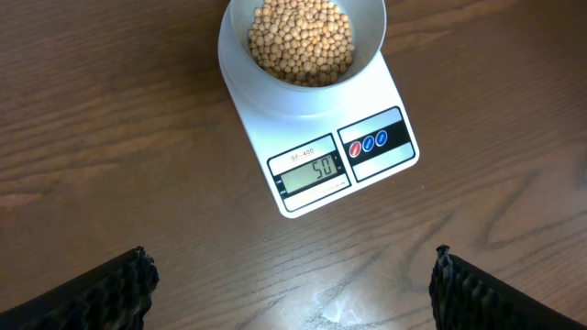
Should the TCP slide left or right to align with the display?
right
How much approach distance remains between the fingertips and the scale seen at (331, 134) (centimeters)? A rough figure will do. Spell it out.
twenty centimetres
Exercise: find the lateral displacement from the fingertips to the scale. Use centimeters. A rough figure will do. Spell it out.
right: three centimetres
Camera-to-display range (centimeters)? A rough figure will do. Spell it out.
twenty-nine centimetres
